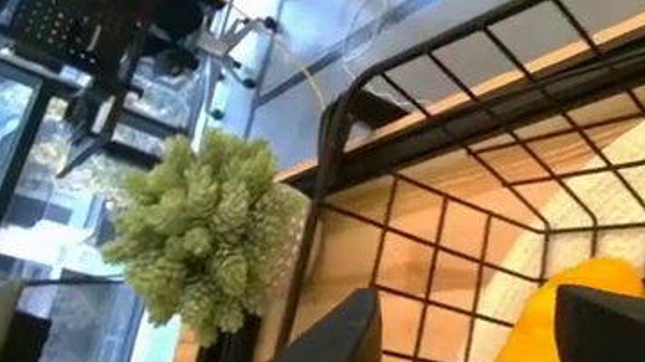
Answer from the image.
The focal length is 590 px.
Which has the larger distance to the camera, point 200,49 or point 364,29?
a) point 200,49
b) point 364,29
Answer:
a) point 200,49
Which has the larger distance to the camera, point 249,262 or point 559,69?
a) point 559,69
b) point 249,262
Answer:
b) point 249,262
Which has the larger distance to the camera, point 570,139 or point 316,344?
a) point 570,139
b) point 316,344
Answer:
a) point 570,139
